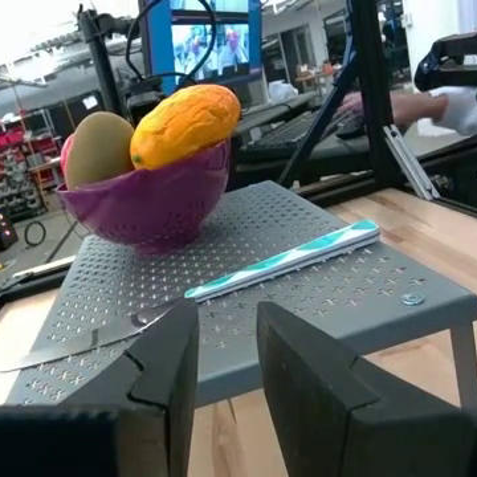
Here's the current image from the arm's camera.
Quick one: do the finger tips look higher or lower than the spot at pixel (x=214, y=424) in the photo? The finger tips are higher in the photo.
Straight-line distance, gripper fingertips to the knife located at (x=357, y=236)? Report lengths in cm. 16.6 centimetres from the fingertips.
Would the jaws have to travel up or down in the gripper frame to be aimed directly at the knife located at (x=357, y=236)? Go down.
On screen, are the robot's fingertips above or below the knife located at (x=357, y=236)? In the frame, the robot's fingertips are below the knife located at (x=357, y=236).
